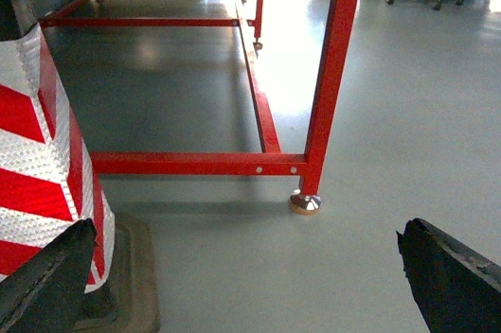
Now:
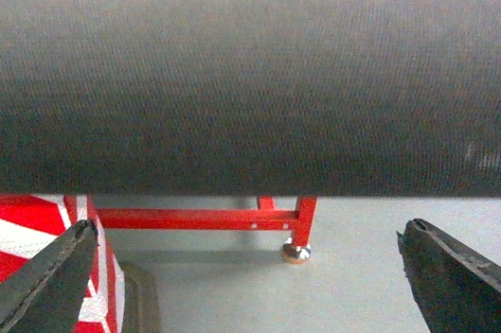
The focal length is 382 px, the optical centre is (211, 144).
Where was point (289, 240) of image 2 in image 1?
[297, 190]
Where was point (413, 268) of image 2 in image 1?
on the gripper
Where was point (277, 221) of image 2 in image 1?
[284, 164]
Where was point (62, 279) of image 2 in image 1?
on the gripper
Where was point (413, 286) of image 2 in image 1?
on the gripper
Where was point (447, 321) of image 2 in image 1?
on the gripper
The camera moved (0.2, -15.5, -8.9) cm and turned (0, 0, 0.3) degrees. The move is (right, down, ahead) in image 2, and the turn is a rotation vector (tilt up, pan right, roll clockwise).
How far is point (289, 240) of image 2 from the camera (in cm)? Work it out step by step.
Same point in image 1: (297, 190)
Lens distortion: small
With the camera's turn undone = (297, 190) rotated by (0, 0, -0.3) degrees = (297, 190)
Shift in y = 190 - 240 = -50 px
Pixels from centre = 190 - 144 = 46 px
Depth = (focal length * move down - pixels from centre * move ahead) / shift = (382 * (-15.5) - 46 * (-8.9)) / (-50) = (-5921 - (-409.4)) / (-50) = -5511.6 / (-50) = 110.2 cm
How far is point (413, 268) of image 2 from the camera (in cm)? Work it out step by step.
Same point in image 1: it moves with the camera, so can't triangulate
Estimated depth ≈ 9.5 cm
